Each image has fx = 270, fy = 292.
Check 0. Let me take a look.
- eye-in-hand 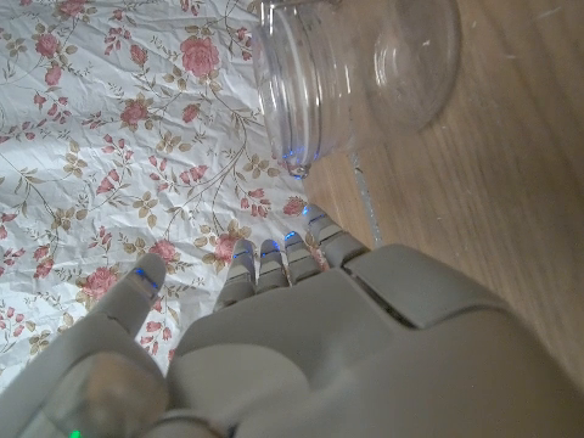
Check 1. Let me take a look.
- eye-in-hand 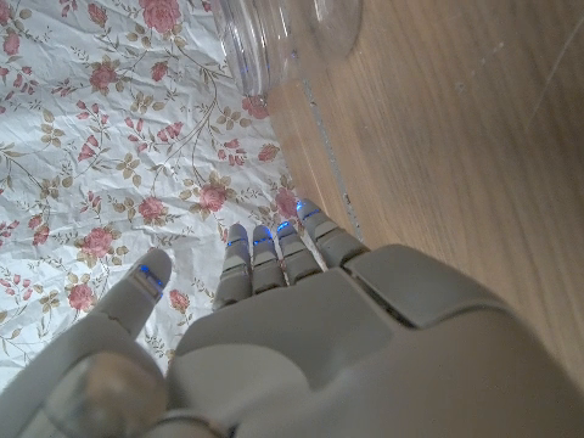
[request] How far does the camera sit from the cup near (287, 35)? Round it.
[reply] Roughly 18 cm.
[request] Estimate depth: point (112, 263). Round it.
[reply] Roughly 48 cm.
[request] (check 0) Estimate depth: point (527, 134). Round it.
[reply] Roughly 12 cm.
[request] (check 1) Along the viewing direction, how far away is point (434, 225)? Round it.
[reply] Roughly 20 cm.
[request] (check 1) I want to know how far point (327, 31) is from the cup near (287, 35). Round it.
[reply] Roughly 3 cm.
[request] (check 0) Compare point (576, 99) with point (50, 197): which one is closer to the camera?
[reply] Point (576, 99).
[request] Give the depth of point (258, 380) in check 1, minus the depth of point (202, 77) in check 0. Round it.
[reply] -50 cm.
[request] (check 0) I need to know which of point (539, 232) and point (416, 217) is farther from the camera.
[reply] Point (416, 217).
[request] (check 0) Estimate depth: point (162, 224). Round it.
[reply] Roughly 49 cm.
